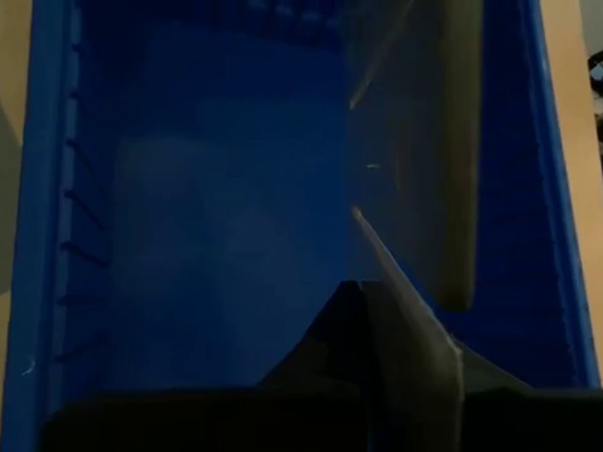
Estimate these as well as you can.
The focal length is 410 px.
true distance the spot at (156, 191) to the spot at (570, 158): 32.0 in
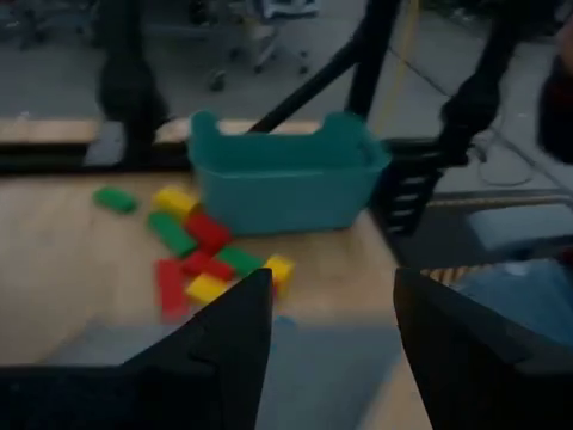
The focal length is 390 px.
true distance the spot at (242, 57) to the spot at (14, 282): 124.1 in
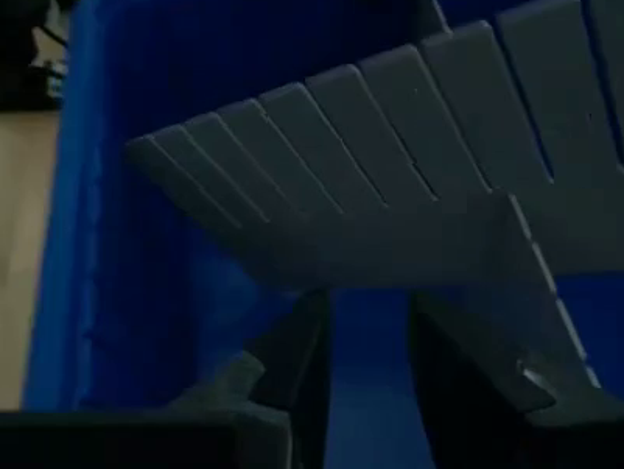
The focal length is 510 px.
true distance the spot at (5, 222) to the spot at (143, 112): 9.1 in
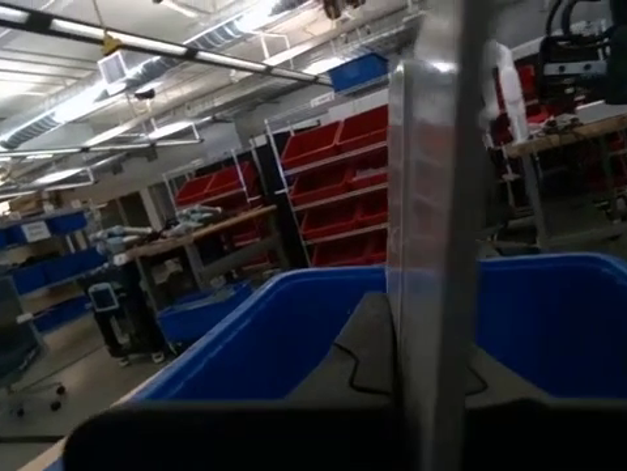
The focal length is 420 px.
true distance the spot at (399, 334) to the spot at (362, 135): 135.9 in
